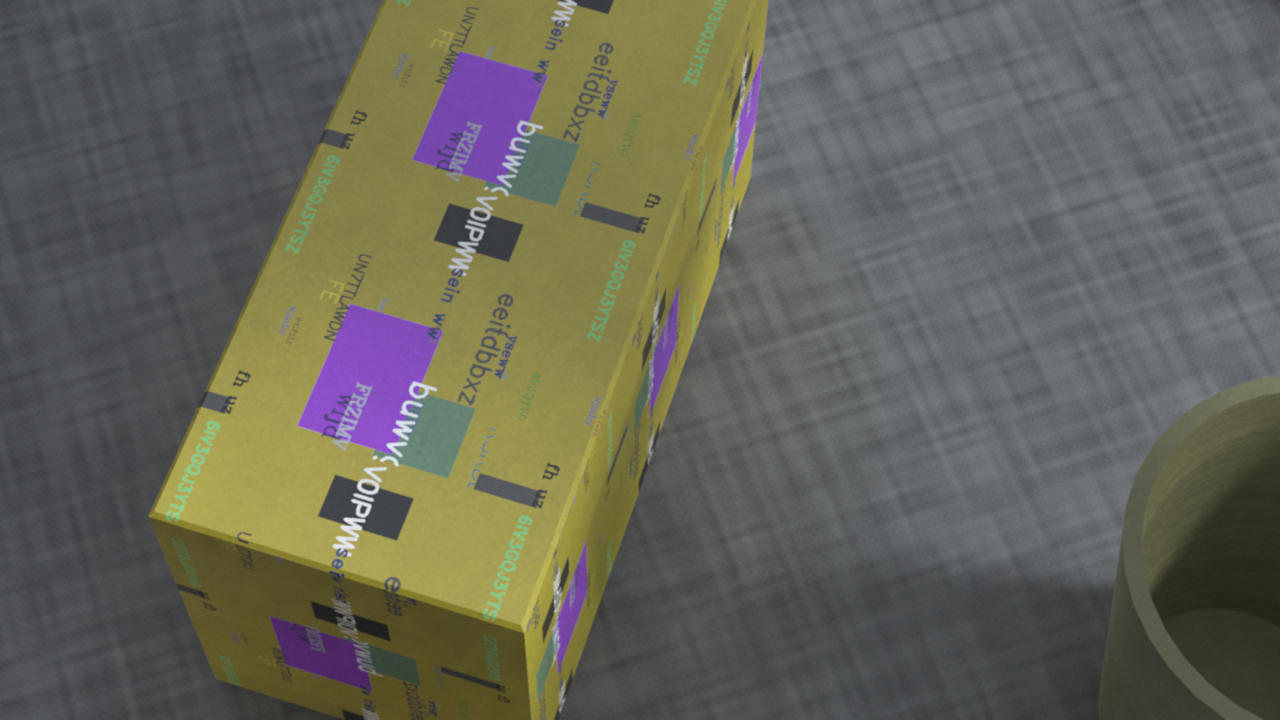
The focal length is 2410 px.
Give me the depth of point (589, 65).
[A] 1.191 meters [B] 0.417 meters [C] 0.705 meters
[B]

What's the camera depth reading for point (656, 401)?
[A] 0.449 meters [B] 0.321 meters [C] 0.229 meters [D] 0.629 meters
[A]

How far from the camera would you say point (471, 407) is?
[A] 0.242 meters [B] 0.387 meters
[B]

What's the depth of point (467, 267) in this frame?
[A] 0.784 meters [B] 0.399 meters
[B]

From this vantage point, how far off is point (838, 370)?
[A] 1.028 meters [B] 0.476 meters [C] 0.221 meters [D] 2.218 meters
[B]

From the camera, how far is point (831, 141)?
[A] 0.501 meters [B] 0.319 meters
[A]

